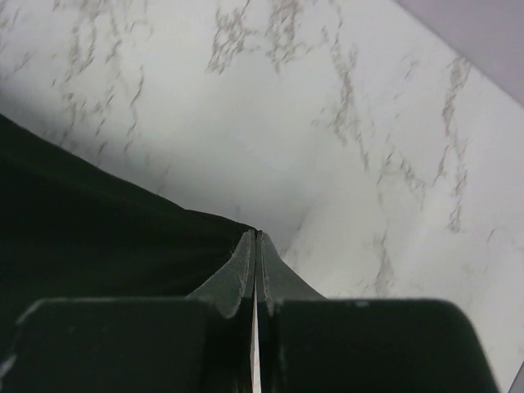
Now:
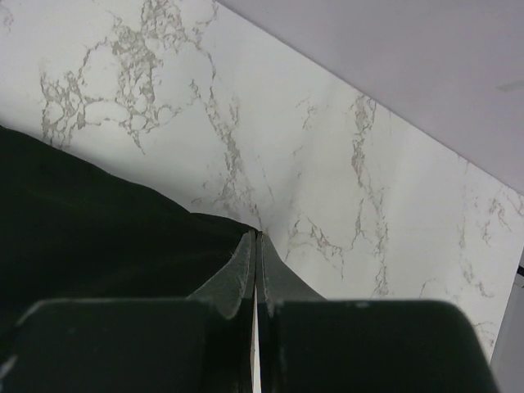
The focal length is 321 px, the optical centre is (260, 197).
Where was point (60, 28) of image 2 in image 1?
out of view
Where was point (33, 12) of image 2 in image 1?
out of view
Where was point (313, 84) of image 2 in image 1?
[418, 42]
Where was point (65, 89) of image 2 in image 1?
[231, 21]
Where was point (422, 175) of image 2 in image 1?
[503, 134]
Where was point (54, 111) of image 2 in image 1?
[222, 37]
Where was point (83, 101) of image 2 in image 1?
[243, 32]
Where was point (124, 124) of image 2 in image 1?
[269, 53]
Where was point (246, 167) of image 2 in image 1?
[356, 102]
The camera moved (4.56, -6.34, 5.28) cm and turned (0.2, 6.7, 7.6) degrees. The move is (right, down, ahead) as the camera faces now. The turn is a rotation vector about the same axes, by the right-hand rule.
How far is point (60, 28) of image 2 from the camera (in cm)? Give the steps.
Match in image 1: out of view, so can't triangulate
Depth by eye ≈ 18.1 cm
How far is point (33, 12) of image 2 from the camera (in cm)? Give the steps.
Match in image 1: out of view, so can't triangulate
Depth by eye ≈ 17.8 cm
